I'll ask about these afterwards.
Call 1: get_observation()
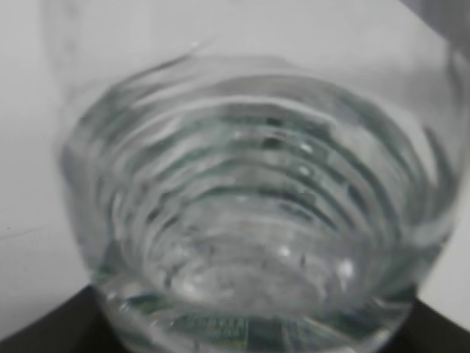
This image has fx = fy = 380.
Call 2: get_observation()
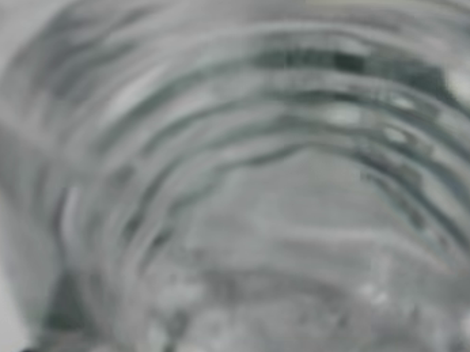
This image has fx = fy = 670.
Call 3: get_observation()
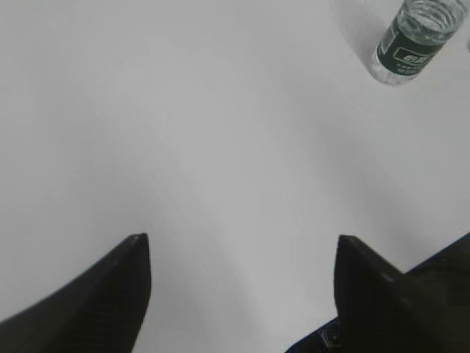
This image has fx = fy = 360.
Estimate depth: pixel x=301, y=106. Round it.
43 centimetres
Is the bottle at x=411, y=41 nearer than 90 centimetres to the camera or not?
yes
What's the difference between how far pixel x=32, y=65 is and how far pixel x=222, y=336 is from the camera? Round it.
10 centimetres
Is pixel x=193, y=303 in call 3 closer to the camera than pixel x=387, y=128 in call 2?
no
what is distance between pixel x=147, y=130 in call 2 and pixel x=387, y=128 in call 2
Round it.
9 centimetres
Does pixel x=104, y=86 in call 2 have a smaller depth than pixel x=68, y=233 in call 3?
yes
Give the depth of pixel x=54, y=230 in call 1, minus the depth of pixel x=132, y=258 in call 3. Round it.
9 centimetres
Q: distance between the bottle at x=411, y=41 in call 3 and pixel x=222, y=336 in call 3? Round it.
34 centimetres
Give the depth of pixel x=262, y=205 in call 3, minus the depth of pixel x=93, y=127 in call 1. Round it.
13 centimetres
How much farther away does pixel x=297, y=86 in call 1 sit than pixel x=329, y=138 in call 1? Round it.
4 centimetres
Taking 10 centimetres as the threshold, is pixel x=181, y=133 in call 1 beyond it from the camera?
yes
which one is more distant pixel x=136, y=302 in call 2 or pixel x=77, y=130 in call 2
pixel x=77, y=130 in call 2
